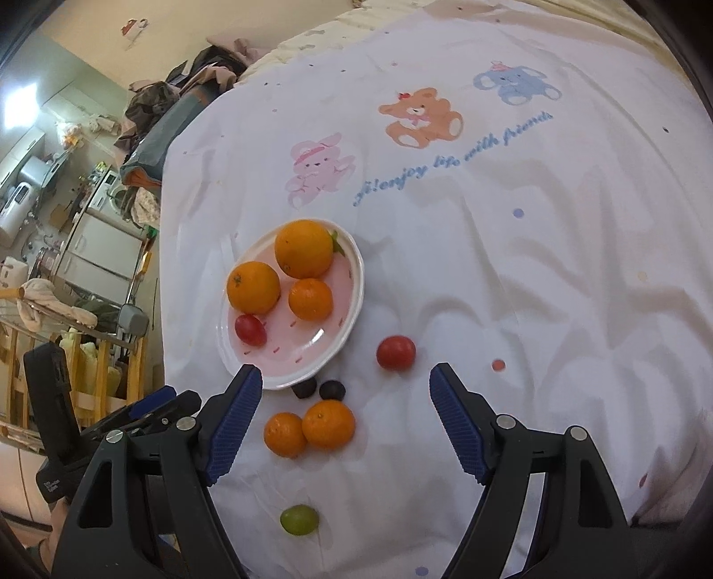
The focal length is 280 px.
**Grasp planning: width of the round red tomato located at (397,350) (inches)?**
1.2

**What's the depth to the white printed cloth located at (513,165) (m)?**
0.212

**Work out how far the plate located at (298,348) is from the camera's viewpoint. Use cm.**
27.7

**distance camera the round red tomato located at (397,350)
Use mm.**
202

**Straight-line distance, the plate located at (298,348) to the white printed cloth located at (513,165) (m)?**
0.290

